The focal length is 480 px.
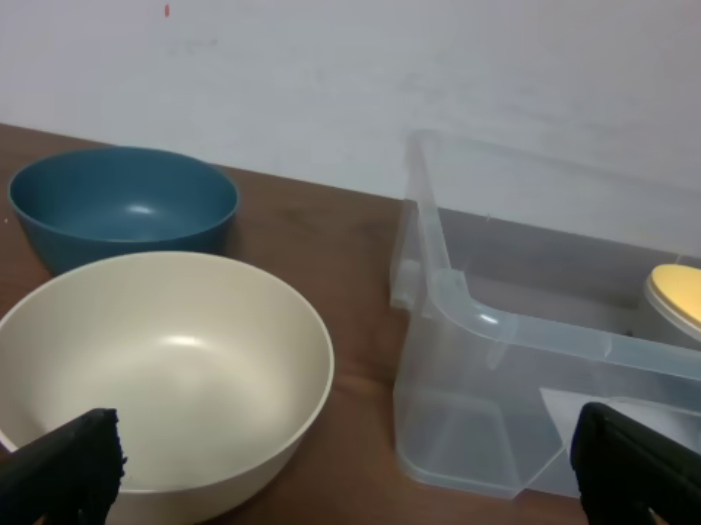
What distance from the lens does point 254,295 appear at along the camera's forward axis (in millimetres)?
302

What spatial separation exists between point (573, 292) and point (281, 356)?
1.102ft

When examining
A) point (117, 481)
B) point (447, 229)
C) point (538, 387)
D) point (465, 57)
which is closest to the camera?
point (117, 481)

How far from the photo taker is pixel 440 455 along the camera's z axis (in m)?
0.255

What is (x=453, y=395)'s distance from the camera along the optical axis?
22.5 centimetres

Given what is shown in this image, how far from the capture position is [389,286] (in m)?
0.452

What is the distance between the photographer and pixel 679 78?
570 millimetres

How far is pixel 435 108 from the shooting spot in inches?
23.23

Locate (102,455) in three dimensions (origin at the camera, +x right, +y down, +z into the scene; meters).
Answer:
(-0.046, 0.036, 0.087)

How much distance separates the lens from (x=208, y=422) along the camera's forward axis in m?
0.277

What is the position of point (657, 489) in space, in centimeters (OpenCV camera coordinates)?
(4.7, 3.4, 7.2)

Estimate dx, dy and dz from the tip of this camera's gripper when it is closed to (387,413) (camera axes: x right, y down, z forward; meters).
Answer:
(0.028, 0.067, 0.222)

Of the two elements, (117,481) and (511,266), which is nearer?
(117,481)

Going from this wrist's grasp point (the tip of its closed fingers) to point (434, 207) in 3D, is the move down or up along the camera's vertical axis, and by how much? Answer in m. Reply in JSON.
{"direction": "up", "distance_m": 0.066}

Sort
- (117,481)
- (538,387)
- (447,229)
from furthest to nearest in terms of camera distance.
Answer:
(447,229) → (538,387) → (117,481)

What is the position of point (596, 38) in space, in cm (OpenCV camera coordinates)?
(28.3, -25.8, 54.9)

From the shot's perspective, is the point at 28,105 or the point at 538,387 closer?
the point at 538,387

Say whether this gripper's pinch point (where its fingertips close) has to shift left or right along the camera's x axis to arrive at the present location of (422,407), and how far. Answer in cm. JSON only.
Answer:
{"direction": "right", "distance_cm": 4.0}

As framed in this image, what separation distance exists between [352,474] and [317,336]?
83 millimetres

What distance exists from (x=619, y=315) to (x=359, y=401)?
31.2cm

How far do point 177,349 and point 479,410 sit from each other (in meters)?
0.197

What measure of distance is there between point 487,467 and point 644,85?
0.531 meters

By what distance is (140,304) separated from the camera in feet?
0.987

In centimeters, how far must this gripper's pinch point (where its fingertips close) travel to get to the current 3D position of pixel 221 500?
14.0

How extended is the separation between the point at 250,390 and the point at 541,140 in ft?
1.627

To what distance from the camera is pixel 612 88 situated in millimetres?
576
